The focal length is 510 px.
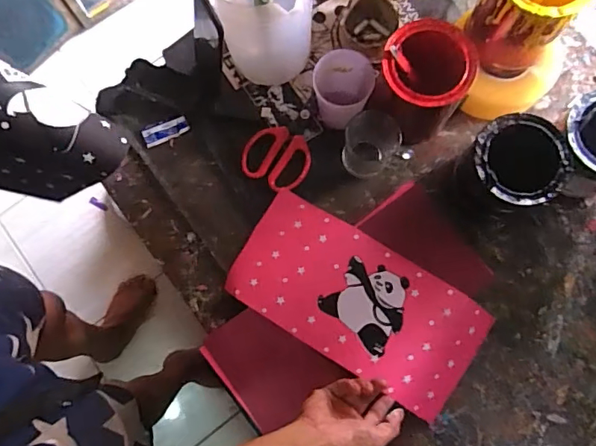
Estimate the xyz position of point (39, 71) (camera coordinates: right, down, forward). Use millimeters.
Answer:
(-762, -445, 1490)

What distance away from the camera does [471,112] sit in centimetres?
70.2

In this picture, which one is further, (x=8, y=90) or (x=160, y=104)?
(x=160, y=104)

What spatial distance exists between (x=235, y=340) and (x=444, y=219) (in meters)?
0.327

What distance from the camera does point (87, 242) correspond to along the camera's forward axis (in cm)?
137.2

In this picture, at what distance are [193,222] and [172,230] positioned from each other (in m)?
0.031

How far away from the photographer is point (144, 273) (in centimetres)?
134.5

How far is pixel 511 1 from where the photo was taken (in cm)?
55.4

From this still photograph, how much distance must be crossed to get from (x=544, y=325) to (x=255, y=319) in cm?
38.5

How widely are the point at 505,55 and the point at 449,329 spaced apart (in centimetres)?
35.7

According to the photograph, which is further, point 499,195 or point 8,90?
point 499,195

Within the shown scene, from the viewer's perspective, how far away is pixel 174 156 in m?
0.733

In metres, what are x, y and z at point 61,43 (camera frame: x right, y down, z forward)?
(-0.687, -0.522, 1.472)

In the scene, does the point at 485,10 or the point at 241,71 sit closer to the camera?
the point at 485,10

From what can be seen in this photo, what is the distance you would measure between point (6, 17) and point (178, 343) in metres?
0.960

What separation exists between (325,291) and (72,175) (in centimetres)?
33.0

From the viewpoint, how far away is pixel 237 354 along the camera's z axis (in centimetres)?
65.2

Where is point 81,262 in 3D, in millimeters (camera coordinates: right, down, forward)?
(-582, 105, 1362)

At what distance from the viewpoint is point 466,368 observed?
2.161 feet

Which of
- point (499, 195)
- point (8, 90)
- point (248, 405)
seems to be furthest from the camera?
point (248, 405)

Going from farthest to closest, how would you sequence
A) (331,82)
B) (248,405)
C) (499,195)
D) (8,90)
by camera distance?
1. (331,82)
2. (248,405)
3. (499,195)
4. (8,90)

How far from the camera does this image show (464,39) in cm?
59.7

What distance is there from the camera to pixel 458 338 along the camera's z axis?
25.70 inches
